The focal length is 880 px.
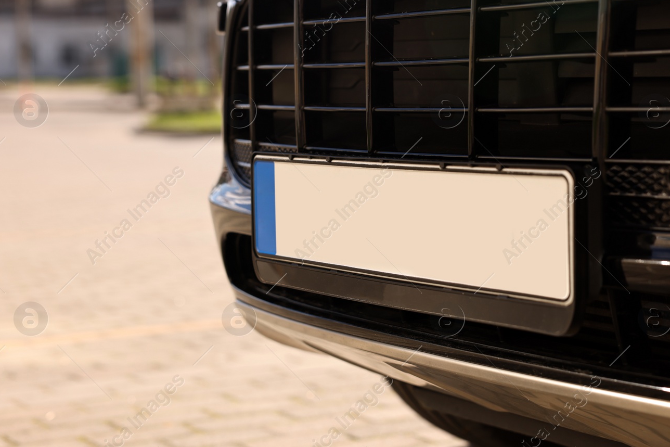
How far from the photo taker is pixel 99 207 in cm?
876

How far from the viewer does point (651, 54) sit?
165 centimetres

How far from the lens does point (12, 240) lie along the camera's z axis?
23.0 ft

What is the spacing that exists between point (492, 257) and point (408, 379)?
46 cm

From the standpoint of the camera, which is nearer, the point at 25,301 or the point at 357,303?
the point at 357,303

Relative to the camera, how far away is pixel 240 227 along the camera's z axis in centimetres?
260

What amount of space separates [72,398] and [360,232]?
1910 millimetres

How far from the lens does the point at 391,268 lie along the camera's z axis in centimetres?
212

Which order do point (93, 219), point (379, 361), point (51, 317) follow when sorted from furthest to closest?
point (93, 219)
point (51, 317)
point (379, 361)

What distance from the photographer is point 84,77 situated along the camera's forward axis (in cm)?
6064

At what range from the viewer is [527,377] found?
1.83 meters

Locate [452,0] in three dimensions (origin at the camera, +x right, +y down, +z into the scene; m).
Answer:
(0.27, -0.52, 2.06)

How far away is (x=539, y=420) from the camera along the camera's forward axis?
6.53 ft

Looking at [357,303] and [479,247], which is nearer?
[479,247]

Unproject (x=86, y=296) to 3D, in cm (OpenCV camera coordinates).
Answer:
(-147, 43, 523)

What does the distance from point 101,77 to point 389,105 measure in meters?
63.0

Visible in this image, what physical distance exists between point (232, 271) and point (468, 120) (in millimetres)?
1048

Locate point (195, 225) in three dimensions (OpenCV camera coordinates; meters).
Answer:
(-1.21, 0.01, 7.71)

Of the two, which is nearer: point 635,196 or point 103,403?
point 635,196

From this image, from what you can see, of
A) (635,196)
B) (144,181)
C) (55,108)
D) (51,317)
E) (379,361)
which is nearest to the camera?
(635,196)

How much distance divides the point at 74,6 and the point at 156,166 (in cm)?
5204

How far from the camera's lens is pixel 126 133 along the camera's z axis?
70.2 ft

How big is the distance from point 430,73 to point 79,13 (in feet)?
203
